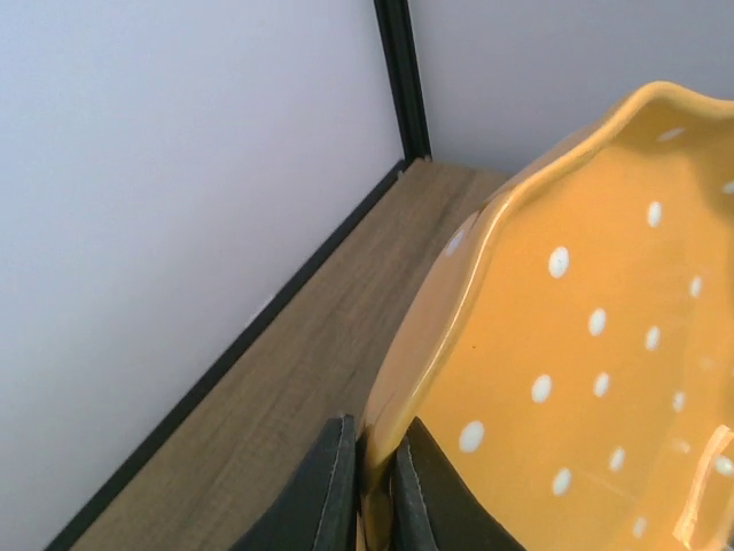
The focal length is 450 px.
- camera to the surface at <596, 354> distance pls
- 13.4 cm.
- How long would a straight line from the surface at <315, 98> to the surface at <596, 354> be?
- 44.1 cm.
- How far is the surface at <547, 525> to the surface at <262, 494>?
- 28.2 cm.
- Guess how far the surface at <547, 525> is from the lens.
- 13.1 cm.
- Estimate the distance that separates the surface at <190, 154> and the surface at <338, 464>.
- 38.3 cm.
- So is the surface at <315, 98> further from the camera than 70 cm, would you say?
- No.
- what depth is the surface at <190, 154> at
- 39.3 cm.
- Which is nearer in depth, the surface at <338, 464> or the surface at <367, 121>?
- The surface at <338, 464>.
